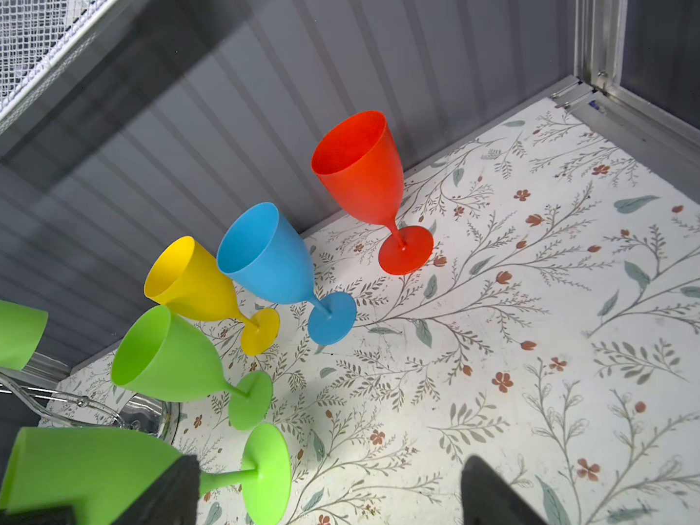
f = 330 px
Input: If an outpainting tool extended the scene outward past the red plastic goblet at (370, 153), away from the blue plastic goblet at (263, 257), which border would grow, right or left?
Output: right
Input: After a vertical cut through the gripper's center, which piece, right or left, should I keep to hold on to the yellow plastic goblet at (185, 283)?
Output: left
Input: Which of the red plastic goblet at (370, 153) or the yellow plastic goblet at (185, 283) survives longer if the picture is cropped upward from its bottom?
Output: the red plastic goblet
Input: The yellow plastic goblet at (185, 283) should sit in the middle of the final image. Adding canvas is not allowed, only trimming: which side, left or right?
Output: right
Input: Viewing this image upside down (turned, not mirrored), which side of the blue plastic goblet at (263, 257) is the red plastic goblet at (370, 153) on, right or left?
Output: left
